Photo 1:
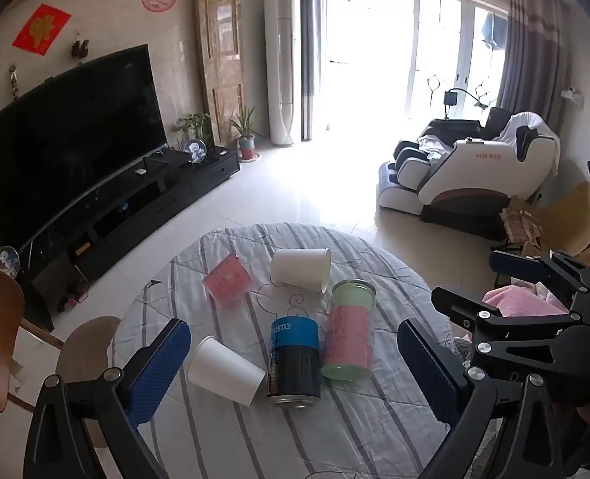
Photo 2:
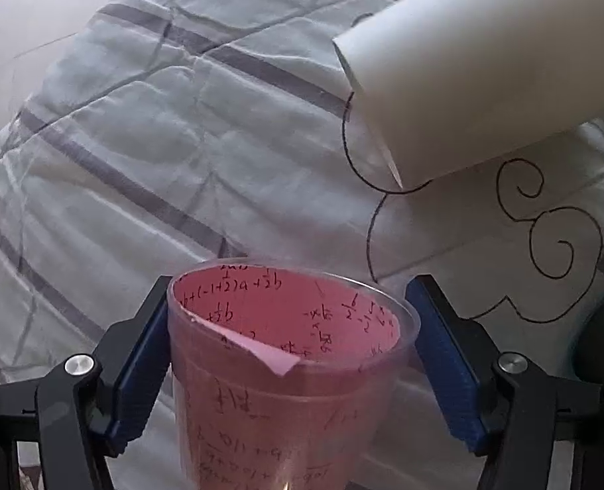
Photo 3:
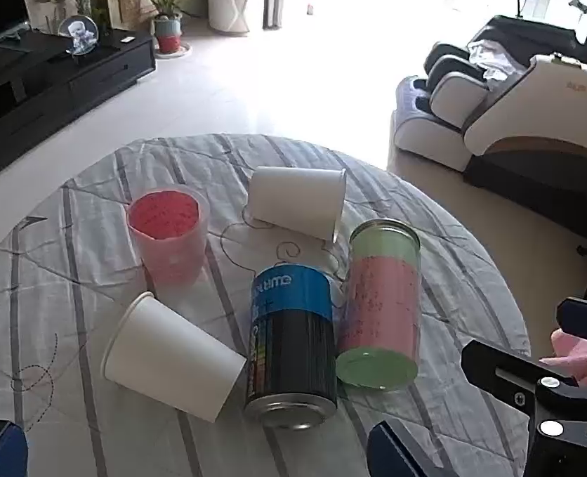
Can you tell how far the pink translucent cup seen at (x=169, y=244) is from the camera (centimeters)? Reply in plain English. The camera is 33 cm from the pink translucent cup seen at (x=169, y=244).
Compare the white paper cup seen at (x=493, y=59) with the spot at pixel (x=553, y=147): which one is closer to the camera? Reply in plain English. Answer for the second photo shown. That's the white paper cup seen at (x=493, y=59).
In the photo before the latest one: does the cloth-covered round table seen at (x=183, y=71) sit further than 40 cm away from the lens No.
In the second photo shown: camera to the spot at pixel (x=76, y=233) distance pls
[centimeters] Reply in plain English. Depth: 15 cm.
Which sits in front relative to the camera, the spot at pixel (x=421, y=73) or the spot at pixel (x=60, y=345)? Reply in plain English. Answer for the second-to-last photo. Going with the spot at pixel (x=421, y=73).
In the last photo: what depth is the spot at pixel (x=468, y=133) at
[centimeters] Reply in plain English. Close to 160 cm.
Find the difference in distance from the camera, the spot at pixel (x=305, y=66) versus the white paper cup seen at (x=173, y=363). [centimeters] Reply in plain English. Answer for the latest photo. About 204 cm further away.
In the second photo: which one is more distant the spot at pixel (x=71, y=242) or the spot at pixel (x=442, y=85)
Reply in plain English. Farther: the spot at pixel (x=71, y=242)
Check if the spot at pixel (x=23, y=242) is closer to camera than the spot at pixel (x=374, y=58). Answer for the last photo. Yes.
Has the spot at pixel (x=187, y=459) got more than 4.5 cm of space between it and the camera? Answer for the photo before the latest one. Yes.
